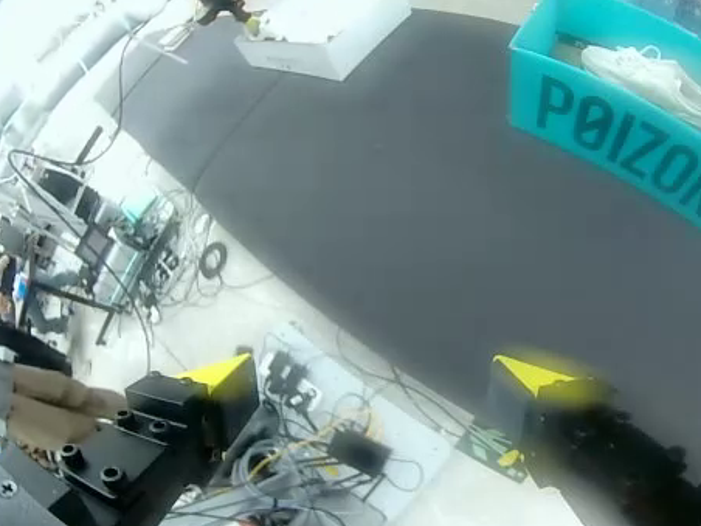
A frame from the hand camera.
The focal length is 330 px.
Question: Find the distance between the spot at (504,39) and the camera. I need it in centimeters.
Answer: 50.6cm.

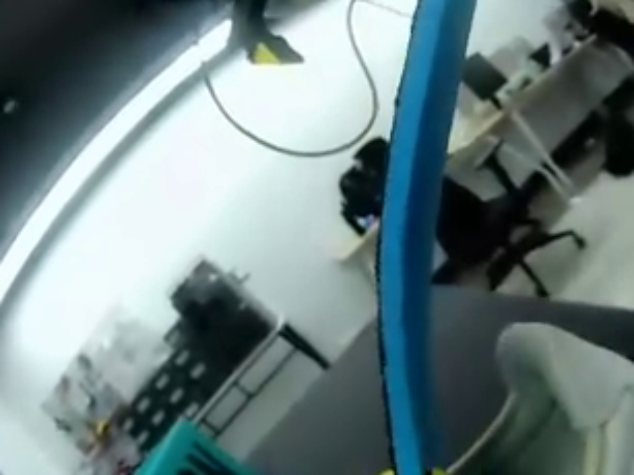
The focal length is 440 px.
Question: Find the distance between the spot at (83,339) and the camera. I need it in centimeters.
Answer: 294.2cm.

